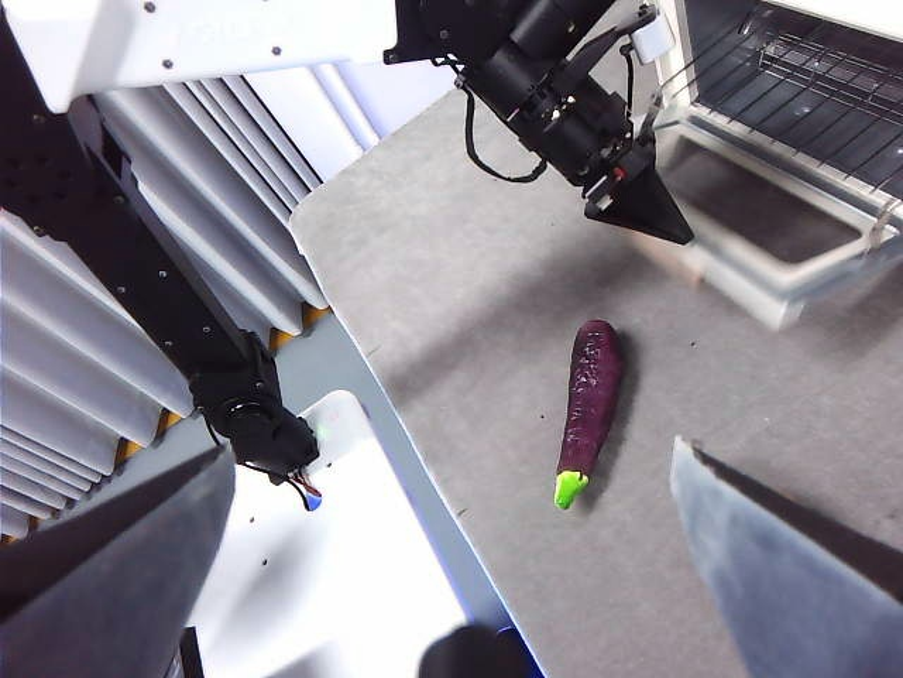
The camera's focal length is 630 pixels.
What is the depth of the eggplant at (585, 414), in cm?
52.0
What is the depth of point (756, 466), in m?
0.48
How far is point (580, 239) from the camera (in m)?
0.67
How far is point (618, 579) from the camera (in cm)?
46.9
